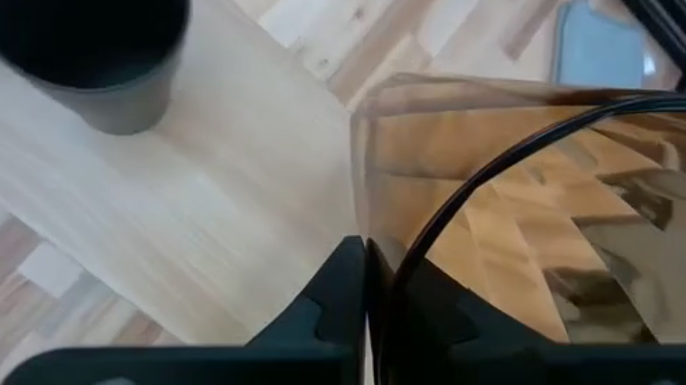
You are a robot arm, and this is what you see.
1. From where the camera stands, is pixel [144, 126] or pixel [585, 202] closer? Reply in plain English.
The nearer to the camera, of pixel [144, 126] and pixel [585, 202], is pixel [585, 202].
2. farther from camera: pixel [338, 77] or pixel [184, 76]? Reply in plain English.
Of pixel [338, 77] and pixel [184, 76], the one sitting further away is pixel [338, 77].
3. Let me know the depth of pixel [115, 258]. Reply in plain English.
The depth of pixel [115, 258] is 28.5 cm.
